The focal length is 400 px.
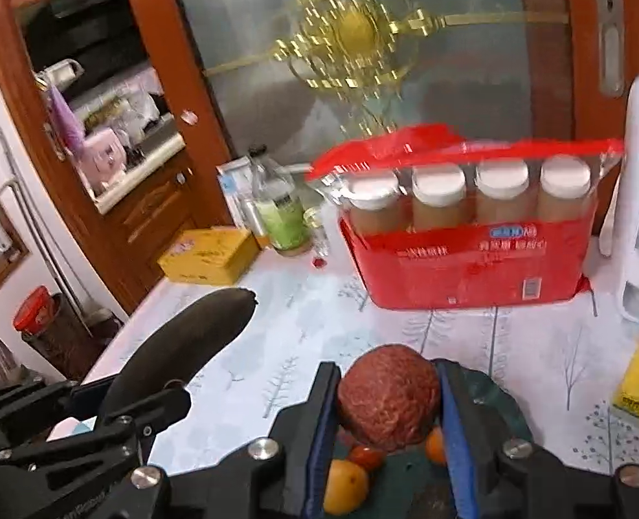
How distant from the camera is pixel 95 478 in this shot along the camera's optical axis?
0.10m

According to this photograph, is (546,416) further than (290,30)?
No

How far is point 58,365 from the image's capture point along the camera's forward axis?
1314 millimetres

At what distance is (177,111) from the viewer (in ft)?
2.33

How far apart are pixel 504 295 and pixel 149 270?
1408mm

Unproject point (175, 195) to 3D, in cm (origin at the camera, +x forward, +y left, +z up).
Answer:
(164.8, 63.9, 28.0)

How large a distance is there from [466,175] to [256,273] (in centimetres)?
41.6

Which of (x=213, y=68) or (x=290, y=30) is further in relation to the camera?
(x=213, y=68)

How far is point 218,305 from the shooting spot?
0.701ft

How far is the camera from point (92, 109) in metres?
1.69

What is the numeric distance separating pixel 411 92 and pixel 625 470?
566 mm

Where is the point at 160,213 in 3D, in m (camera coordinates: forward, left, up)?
(1.573, 0.679, 0.191)

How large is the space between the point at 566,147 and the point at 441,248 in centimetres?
17.1

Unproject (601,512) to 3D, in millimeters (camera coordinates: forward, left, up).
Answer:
(51, -53, -51)

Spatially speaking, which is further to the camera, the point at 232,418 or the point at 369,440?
the point at 232,418

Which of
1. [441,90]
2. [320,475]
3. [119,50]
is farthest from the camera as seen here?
[119,50]

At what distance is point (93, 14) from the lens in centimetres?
143.7

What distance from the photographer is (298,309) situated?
0.58m

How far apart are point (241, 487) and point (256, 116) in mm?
686

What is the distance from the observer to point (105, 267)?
131.9 centimetres

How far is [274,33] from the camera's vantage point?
561 millimetres

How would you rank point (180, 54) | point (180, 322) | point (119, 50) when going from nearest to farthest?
point (180, 322)
point (180, 54)
point (119, 50)

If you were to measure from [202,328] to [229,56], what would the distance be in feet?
1.86
